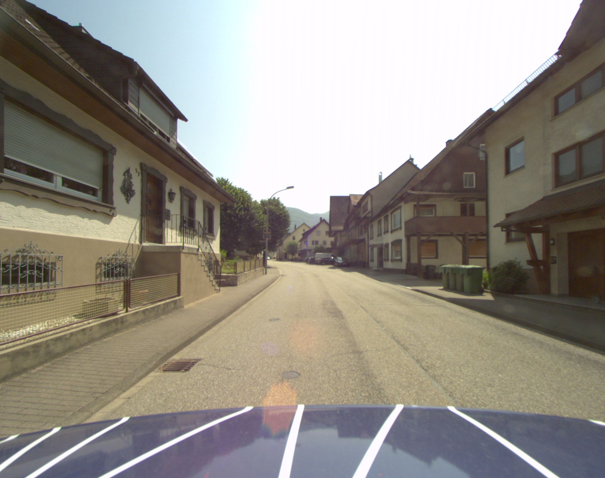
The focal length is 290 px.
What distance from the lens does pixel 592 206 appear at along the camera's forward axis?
7.17 m

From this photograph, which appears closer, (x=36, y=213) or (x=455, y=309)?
(x=36, y=213)

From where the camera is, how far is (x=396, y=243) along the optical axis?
24.9m

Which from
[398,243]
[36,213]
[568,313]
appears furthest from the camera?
[398,243]

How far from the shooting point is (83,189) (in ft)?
21.0

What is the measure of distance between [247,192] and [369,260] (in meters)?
17.1

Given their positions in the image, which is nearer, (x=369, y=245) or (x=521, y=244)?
(x=521, y=244)

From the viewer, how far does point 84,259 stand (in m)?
6.12

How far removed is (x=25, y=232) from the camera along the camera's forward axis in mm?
4950

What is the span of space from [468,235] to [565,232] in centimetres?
1079

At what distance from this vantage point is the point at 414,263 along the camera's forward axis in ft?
72.3

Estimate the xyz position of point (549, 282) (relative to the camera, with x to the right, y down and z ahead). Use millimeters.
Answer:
(8067, 1453, 9479)

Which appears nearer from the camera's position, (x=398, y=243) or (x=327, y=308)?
(x=327, y=308)

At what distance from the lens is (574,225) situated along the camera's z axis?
25.5ft

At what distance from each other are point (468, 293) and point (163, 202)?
11.5m

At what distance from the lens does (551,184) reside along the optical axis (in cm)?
971

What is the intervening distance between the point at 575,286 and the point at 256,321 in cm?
983

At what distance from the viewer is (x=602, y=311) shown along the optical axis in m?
7.48

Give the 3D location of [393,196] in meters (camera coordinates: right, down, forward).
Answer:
(11.41, -5.22, 37.05)

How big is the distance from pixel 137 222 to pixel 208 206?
542 centimetres

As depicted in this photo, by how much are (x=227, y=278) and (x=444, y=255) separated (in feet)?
53.8

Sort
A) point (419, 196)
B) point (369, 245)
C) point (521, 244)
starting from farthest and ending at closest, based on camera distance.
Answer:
point (369, 245), point (419, 196), point (521, 244)

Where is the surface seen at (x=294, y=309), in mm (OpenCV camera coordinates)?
(-255, 2258, 9209)
